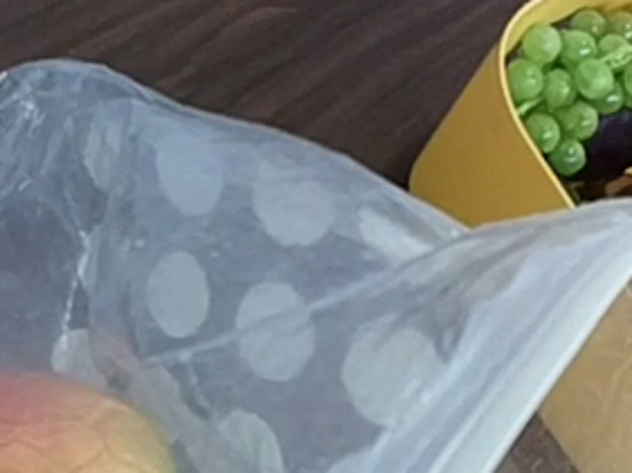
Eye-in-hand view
How far into the scene is point (493,3), counting from the camera in millimetres? Return JSON. -> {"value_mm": 478}
What's the as-the-crow-flies distance from point (151,82) to point (489,14) in millimetres? Return JSON. -> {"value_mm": 231}
Determine whether point (223,41) is positioned farther from the camera than point (464,161). Return JSON. -> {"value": true}
Hey, which is nearer the camera, point (489,14) or point (624,115)? Return JSON. -> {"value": "point (624,115)"}
